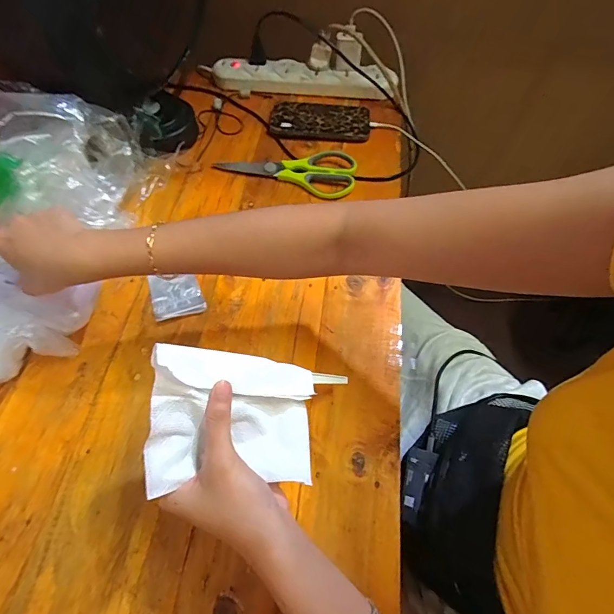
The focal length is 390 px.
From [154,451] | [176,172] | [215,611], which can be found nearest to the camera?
[154,451]

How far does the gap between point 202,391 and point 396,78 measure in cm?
61.8

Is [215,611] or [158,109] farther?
[158,109]

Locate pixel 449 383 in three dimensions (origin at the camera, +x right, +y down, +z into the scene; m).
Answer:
(0.208, 0.112, 0.566)

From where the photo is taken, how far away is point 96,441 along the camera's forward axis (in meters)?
0.367

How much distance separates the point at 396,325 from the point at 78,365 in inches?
13.36

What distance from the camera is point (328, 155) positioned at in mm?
556

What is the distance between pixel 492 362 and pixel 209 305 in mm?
437

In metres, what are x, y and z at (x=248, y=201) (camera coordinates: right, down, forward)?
(-0.080, -0.144, 0.528)

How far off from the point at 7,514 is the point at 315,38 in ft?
2.272

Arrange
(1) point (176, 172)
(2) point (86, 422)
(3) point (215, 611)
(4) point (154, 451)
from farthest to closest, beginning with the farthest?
(1) point (176, 172)
(2) point (86, 422)
(3) point (215, 611)
(4) point (154, 451)

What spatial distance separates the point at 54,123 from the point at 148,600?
0.462 m

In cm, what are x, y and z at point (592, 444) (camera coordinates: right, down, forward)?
(16.5, 8.0, 22.5)

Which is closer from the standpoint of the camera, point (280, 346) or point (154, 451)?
point (154, 451)

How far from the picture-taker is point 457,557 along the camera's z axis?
14.84 inches

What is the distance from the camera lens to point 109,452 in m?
0.362

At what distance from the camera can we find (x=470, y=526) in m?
0.365

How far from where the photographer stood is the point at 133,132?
510 millimetres

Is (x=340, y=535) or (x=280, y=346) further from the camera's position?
(x=280, y=346)

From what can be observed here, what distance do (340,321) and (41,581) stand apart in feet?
1.136

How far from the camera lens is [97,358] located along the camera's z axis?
0.411 meters

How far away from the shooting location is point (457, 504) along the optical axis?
373 mm

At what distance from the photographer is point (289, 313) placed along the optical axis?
43.8 centimetres
